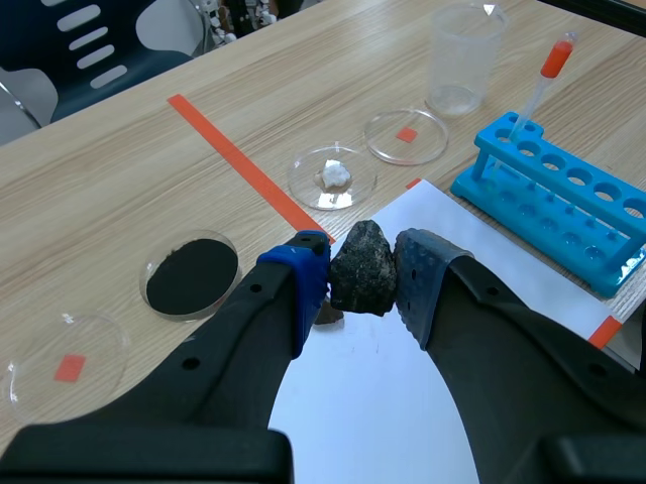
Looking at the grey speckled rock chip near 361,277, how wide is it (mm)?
22
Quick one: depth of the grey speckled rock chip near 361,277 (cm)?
13.2
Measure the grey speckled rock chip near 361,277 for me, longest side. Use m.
0.032
